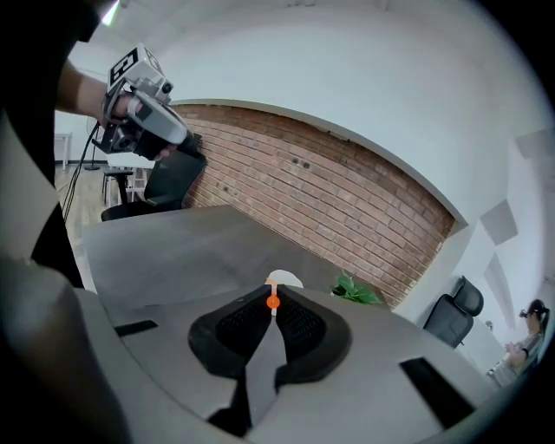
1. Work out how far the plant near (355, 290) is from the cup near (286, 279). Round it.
21 centimetres
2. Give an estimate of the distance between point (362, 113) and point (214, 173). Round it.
101 centimetres
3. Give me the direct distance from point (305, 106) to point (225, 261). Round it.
80 centimetres
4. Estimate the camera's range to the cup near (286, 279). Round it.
35 centimetres
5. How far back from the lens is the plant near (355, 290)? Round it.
33 centimetres
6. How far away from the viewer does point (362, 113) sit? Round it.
46 centimetres
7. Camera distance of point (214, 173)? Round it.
91 centimetres
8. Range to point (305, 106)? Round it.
53 centimetres
